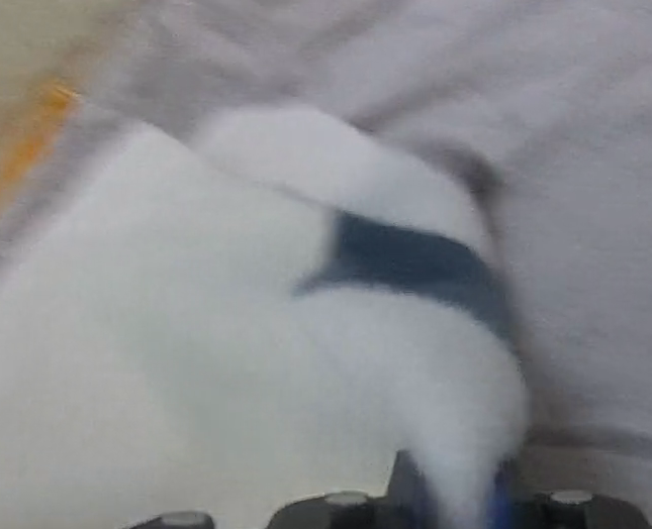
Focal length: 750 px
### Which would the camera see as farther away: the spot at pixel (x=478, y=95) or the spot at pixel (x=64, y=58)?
The spot at pixel (x=64, y=58).

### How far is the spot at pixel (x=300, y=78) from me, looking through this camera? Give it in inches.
About 26.7 inches.

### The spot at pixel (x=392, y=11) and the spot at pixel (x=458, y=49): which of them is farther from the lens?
The spot at pixel (x=392, y=11).

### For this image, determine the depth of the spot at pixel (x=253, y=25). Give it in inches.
About 28.6 inches.

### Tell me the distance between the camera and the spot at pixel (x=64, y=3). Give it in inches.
About 40.8 inches.

